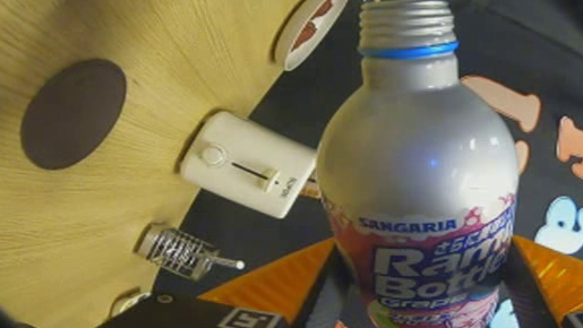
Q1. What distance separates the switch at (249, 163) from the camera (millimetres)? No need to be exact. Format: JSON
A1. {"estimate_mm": 483}

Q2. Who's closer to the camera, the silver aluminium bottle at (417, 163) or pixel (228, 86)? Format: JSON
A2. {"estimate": "silver aluminium bottle at (417, 163)"}

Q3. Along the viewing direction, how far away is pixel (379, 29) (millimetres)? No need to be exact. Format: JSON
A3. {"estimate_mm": 91}

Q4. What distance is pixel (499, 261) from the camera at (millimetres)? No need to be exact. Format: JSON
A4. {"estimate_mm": 112}

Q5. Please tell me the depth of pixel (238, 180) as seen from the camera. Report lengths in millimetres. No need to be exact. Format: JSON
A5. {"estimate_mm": 488}

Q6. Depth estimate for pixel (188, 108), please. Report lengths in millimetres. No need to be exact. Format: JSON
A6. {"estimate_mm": 405}

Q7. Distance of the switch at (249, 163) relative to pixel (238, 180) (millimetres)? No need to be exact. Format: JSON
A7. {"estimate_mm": 30}

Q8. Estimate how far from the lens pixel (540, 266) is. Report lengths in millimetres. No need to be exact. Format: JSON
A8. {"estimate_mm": 99}

